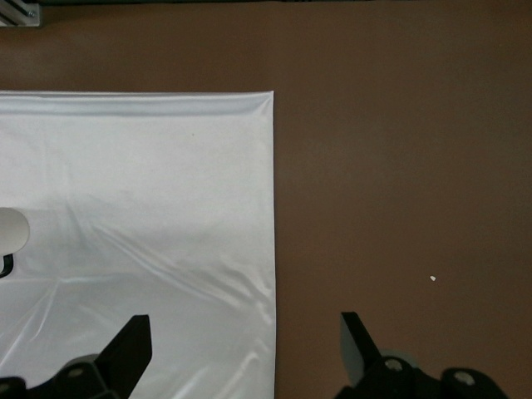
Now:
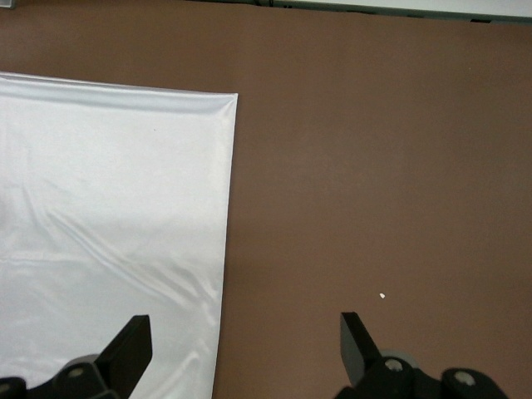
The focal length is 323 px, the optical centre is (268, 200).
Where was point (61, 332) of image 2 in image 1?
hidden
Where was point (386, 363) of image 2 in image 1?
on the gripper
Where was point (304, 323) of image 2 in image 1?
hidden
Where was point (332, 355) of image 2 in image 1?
hidden
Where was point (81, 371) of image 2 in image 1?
on the gripper
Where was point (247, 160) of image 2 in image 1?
[288, 156]
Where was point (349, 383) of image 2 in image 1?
on the gripper
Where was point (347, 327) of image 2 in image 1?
on the gripper
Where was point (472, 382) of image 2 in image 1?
on the gripper
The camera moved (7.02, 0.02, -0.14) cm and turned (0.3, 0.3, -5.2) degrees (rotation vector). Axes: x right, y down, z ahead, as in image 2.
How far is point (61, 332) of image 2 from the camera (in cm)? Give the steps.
Match in image 1: hidden, so can't triangulate
Estimated depth ≈ 51.4 cm
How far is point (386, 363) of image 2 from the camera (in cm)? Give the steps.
Match in image 1: it moves with the camera, so can't triangulate
Estimated depth ≈ 10.6 cm
